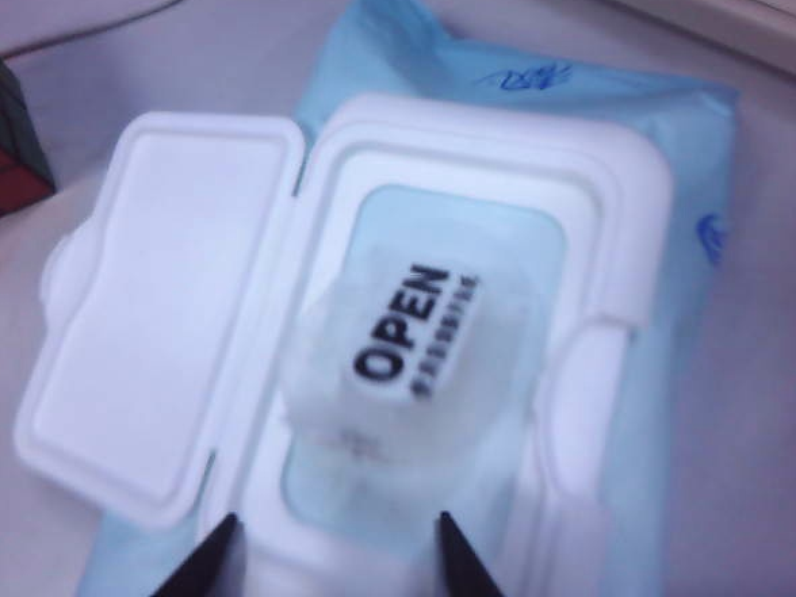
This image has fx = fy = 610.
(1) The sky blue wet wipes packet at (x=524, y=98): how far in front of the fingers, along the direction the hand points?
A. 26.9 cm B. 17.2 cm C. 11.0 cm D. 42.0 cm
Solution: C
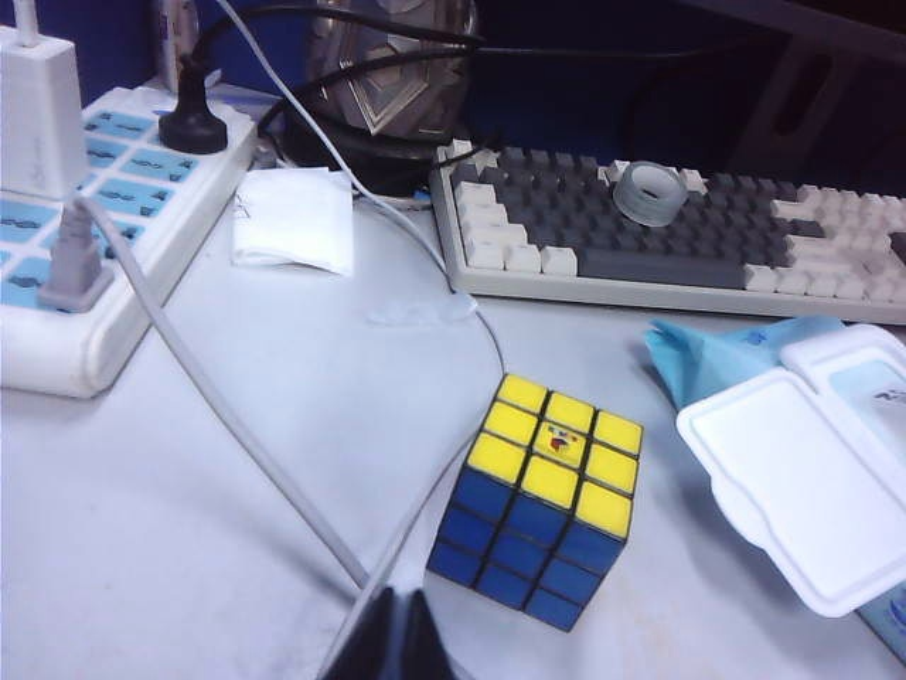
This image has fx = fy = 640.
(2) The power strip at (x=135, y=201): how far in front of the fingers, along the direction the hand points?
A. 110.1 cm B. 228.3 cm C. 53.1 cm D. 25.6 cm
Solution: D
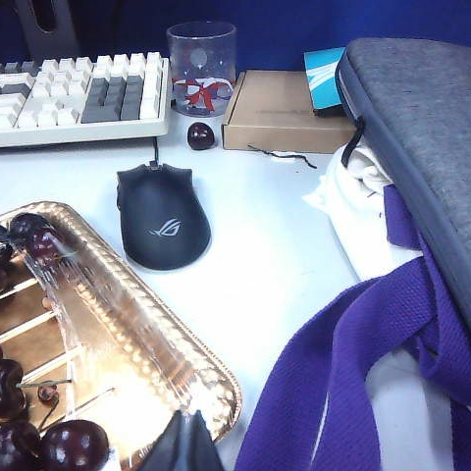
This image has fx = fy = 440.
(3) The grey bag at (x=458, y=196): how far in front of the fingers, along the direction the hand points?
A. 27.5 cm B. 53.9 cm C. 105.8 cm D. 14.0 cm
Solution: D
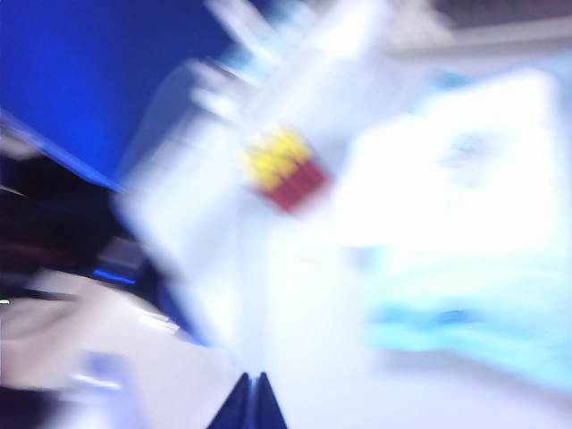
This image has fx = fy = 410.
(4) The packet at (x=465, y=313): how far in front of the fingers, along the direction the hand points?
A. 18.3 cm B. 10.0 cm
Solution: B
